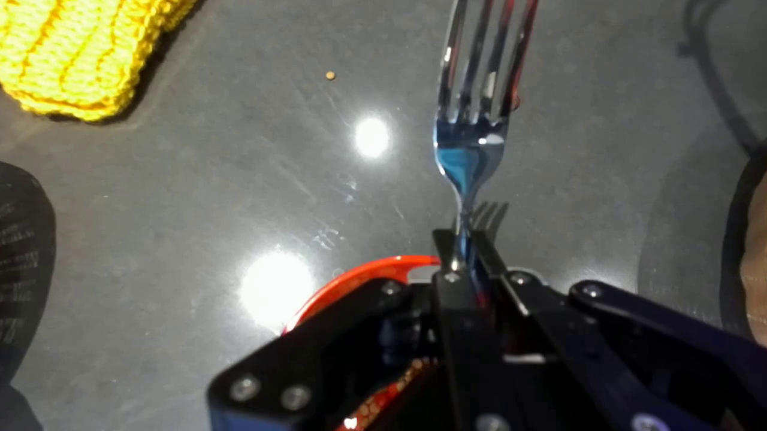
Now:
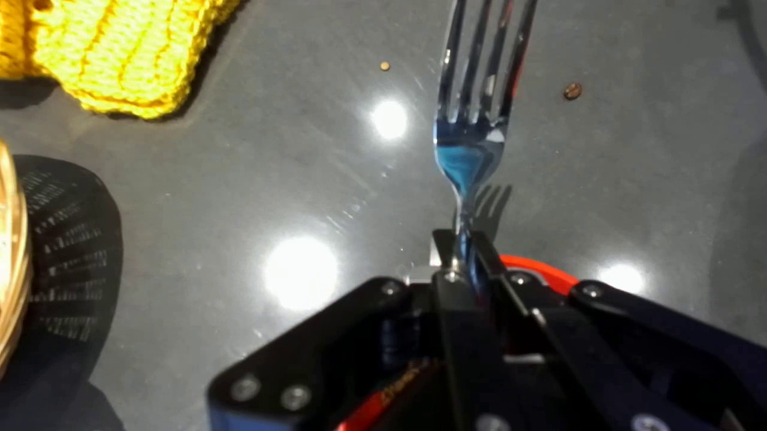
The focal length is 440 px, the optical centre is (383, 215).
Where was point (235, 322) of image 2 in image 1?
[168, 325]
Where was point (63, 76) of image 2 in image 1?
[4, 77]
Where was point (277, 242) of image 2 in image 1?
[215, 245]
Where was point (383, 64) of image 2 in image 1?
[329, 74]
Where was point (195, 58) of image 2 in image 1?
[140, 63]
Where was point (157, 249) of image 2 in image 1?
[91, 251]
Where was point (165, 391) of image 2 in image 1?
[91, 395]
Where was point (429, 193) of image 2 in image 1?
[369, 198]
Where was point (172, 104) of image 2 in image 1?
[114, 107]
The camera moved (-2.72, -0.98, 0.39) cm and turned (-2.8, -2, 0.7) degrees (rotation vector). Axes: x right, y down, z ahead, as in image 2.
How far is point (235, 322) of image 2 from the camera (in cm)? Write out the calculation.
Same point in image 1: (168, 325)
Lens distortion: small
Without the rotation = (168, 325) rotated by (2.8, 2, -0.7) degrees = (190, 303)
Parallax in x = 190 − 235 = -45 px
Pixels from centre = 190 − 383 = -193 px
Depth = (focal length × move right − pixels from centre × move ahead) ÷ parallax = (440 × (-2.72) − (-193) × 0.39) ÷ (-45) = (-1196.8 − (-75.27)) ÷ (-45) = -1121.53 ÷ (-45) = 24.9 cm
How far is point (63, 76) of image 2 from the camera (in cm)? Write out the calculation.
Same point in image 1: (4, 77)
Lens distortion: small
Without the rotation = (4, 77) rotated by (2.8, 2, -0.7) degrees = (22, 62)
Parallax in x = 22 − 63 = -41 px
Pixels from centre = 22 − 383 = -361 px
Depth = (focal length × move right − pixels from centre × move ahead) ÷ parallax = (440 × (-2.72) − (-361) × 0.39) ÷ (-41) = (-1196.8 − (-140.79)) ÷ (-41) = -1056.01 ÷ (-41) = 25.8 cm
